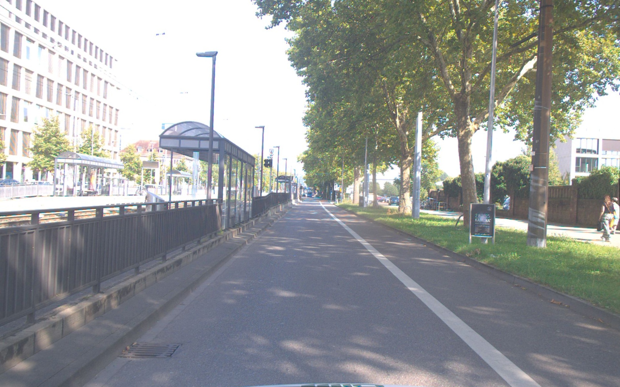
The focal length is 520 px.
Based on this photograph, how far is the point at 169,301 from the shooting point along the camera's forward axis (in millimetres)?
6720

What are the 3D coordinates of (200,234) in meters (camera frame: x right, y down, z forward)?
(-2.54, 0.94, 11.60)

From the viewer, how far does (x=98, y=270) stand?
598 centimetres

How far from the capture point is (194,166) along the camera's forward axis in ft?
48.1

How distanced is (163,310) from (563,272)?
6.96 meters

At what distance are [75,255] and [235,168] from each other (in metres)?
11.6

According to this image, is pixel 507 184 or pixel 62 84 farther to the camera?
pixel 62 84

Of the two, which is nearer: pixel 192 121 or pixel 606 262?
pixel 606 262

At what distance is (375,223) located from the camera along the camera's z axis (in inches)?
1079

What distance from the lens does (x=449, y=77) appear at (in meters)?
27.0

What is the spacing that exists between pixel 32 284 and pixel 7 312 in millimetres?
447

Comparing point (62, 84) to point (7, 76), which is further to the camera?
point (62, 84)

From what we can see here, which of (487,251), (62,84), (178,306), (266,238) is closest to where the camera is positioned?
(178,306)

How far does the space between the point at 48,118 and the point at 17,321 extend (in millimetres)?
60208

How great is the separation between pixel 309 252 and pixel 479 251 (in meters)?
4.21

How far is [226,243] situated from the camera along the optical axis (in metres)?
14.1

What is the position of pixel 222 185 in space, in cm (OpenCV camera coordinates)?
(-259, -13, 1460)

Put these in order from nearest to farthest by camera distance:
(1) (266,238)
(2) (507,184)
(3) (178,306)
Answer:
(3) (178,306)
(1) (266,238)
(2) (507,184)

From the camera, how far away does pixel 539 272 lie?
9263mm

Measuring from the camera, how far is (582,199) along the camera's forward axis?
99.2ft

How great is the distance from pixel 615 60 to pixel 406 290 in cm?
1647

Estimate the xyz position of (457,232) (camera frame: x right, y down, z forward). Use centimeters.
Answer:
(513, 146, 1880)

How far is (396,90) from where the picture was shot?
122ft
